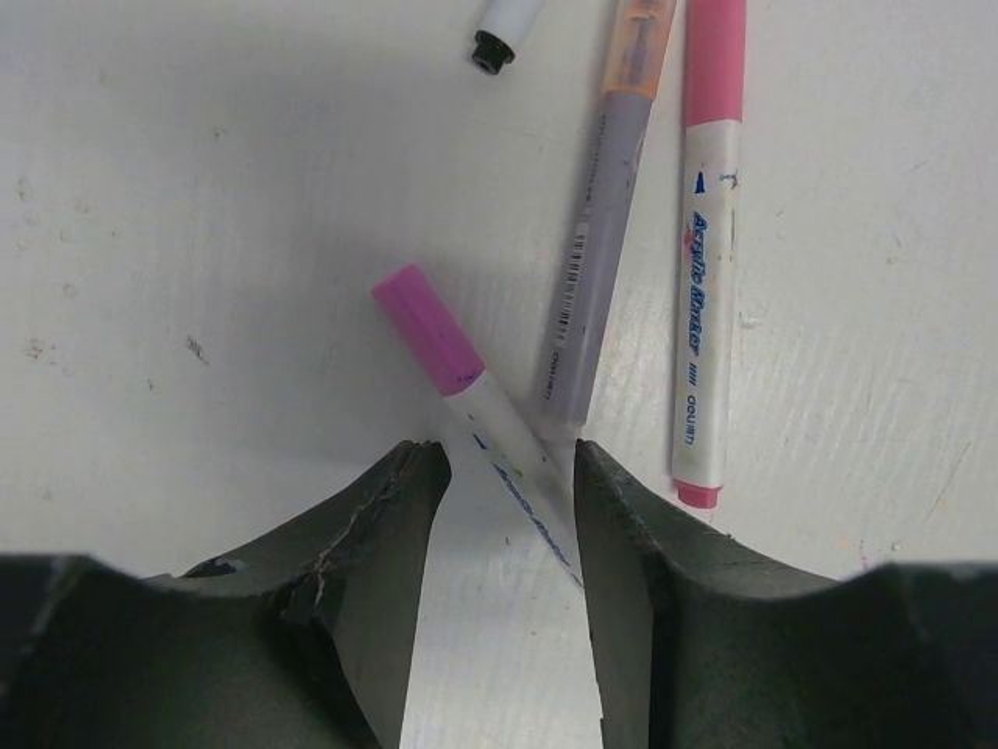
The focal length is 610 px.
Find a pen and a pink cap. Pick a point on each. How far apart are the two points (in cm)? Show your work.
Pen: pixel (714, 22), depth ≈ 13.3 cm
Pink cap: pixel (407, 297), depth ≈ 14.0 cm
Offset across the image ≈ 9.1 cm
Depth offset = 14.0 − 13.3 = 0.7 cm
Distance = √(offset across the image² + depth offset²) = √(9.1² + 0.7²) = 9.1 cm
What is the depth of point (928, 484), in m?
0.169
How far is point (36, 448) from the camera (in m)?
0.141
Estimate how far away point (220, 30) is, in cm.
13.0
